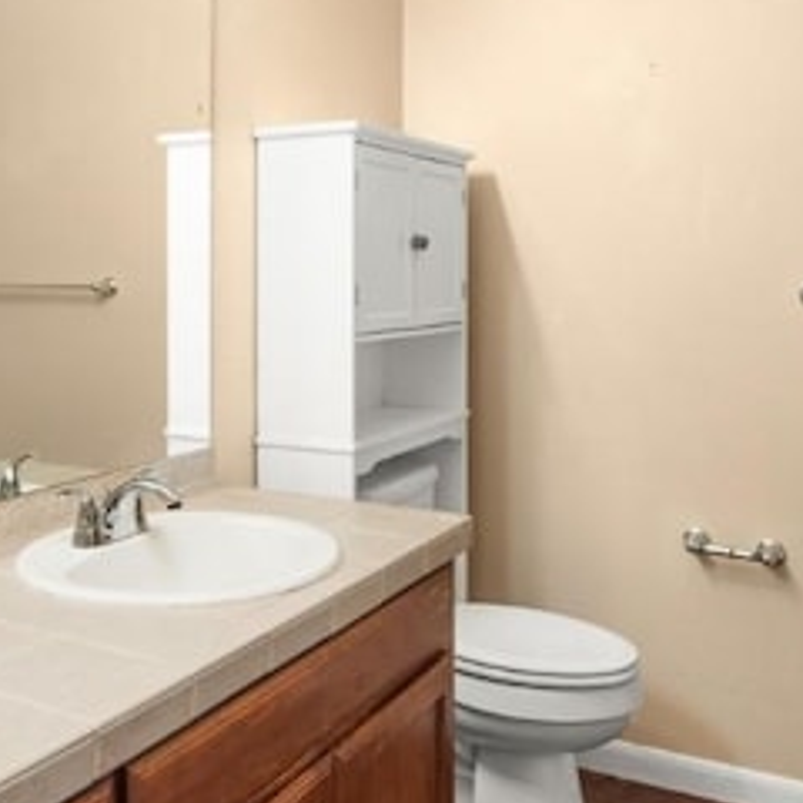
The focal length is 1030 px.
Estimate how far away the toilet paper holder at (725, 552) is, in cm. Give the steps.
Opposite edges: (681, 541), (787, 558)
Physical size ~ 24.2 cm
Apparent size = sqrt((787 - 681)**2 + (558 - 541)**2) = 107 px
Distance = focal length * physical size / apparent size = 1030 * 24.2 / 107 = 233.0 cm
